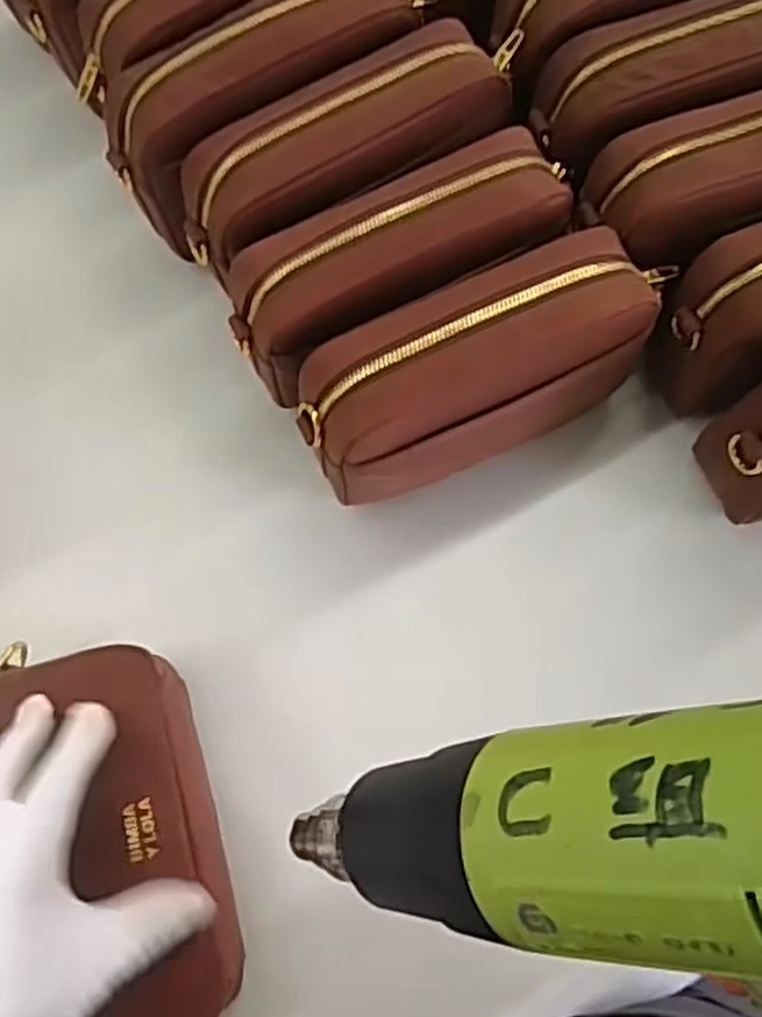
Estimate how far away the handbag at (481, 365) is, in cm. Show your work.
Endpoints: (305, 439), (659, 283)
Real size ≈ 21.0 cm
Apparent size = sqrt((659 - 305)^2 + (439 - 283)^2) = 387 px
Focal length ≈ 850 px
Depth = focal length * real size / apparent size = 850 * 21.0 / 387 = 46.1 cm
